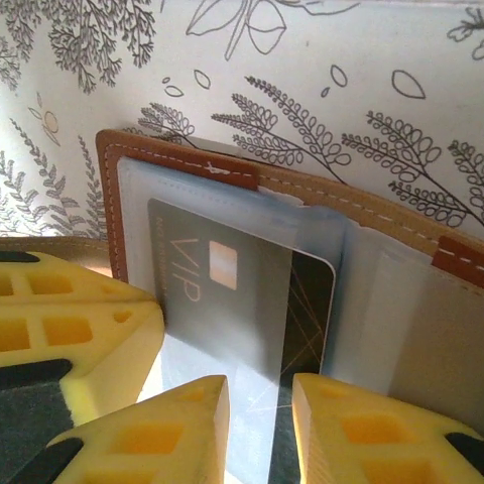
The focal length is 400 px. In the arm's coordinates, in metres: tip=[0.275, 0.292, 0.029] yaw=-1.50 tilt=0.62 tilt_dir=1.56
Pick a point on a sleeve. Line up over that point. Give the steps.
Sleeve: at (225, 282)
Going straight down, the gripper lands at: (273, 380)
Offset right in the image ≈ -0.014 m
Offset up in the image ≈ 0.023 m
Image right, in the arm's axes = (cos(yaw), sin(yaw)) = (cos(-1.50), sin(-1.50)) = (0.071, -0.997)
Image up, in the arm's axes = (-sin(yaw), cos(yaw)) = (0.997, 0.071)
Move = offset right × image right + offset up × image up = -0.014 × (0.071, -0.997) + 0.023 × (0.997, 0.071) = (0.022, 0.016) m
Target = tip + move = (0.275, 0.292) + (0.022, 0.016) = (0.297, 0.308) m
Distance to move = √(0.022² + 0.016²) = 0.027 m
Lined up before moving (within 0.02 m)? 0.027 ≥ 0.02, so no
